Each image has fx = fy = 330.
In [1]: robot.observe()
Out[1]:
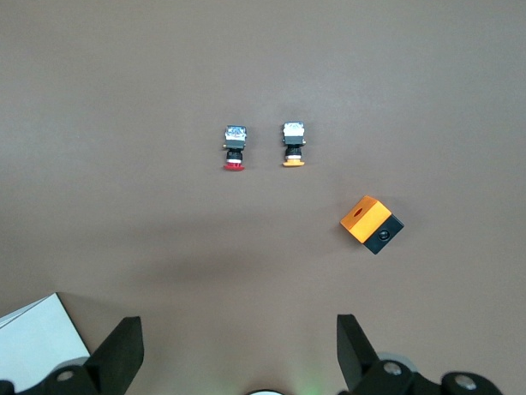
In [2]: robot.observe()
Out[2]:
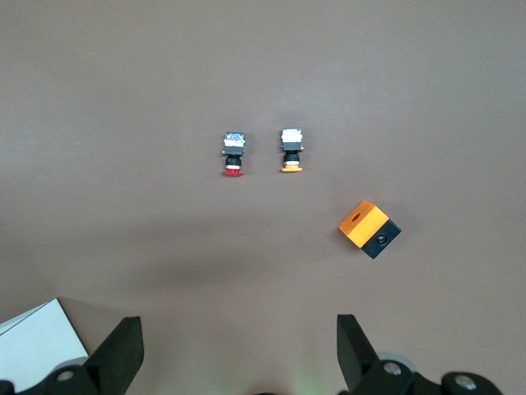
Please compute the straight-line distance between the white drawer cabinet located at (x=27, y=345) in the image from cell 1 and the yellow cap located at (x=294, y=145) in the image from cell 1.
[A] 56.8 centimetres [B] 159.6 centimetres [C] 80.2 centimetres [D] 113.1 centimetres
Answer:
A
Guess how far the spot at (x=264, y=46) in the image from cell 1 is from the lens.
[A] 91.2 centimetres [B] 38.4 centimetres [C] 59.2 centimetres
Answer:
C
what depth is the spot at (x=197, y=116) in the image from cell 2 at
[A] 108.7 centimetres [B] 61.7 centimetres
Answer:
B
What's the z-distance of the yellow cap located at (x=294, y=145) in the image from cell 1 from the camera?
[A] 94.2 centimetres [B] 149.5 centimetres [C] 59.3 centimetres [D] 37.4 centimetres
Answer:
C
